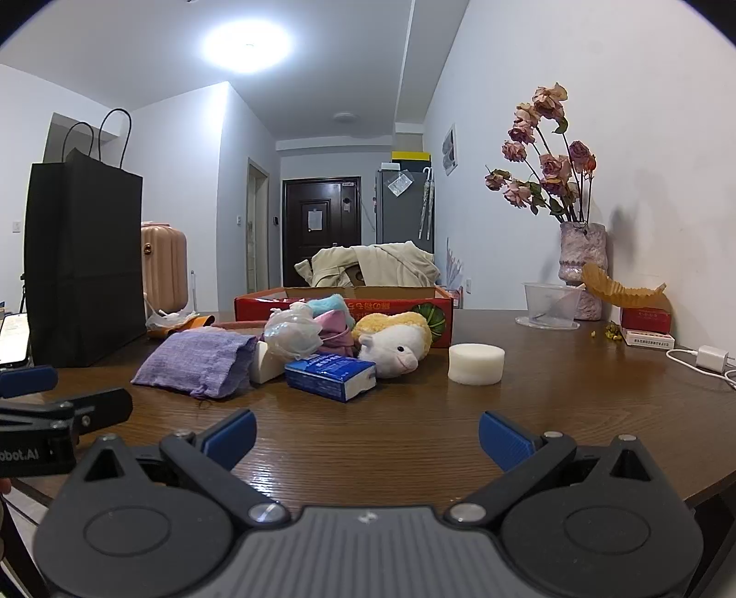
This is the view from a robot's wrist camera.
camera distance difference the point at [261, 189] vs the point at [95, 205]: 3.70 metres
camera distance difference the point at [427, 250] vs the point at [630, 204]: 2.65 metres
camera distance difference the point at [265, 213] vs the point at [595, 78]: 3.61 metres
